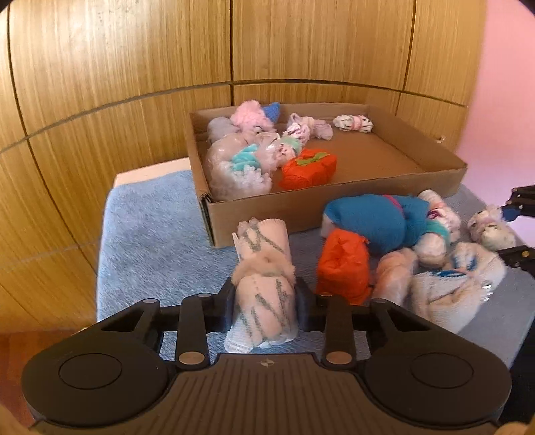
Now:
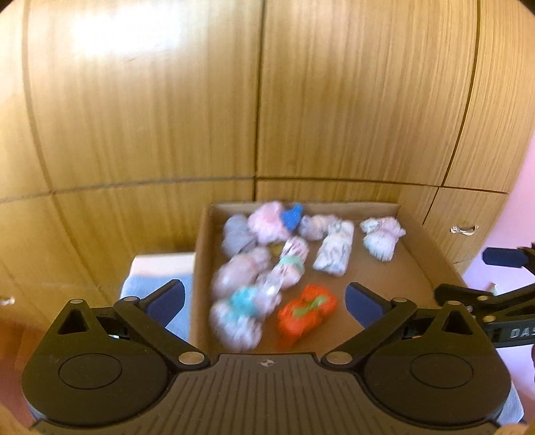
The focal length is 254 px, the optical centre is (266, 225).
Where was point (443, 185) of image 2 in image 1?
[404, 90]
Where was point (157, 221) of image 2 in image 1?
[138, 142]
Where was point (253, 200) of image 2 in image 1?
[231, 105]
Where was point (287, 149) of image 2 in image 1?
[258, 53]
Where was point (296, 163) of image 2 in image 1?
[269, 67]
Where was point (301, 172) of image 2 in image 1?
[273, 75]
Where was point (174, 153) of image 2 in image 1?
[154, 66]
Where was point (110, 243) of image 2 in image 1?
[89, 180]
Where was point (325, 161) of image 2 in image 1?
[293, 64]
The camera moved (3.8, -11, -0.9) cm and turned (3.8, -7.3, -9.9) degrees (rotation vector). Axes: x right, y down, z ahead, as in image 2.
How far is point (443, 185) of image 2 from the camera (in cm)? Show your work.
In image 1: (404, 90)
Lens distortion: too large to triangulate
Depth ≈ 35.8 cm
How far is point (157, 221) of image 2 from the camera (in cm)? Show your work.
In image 1: (138, 142)
Lens distortion: too large to triangulate
Depth ≈ 32.8 cm
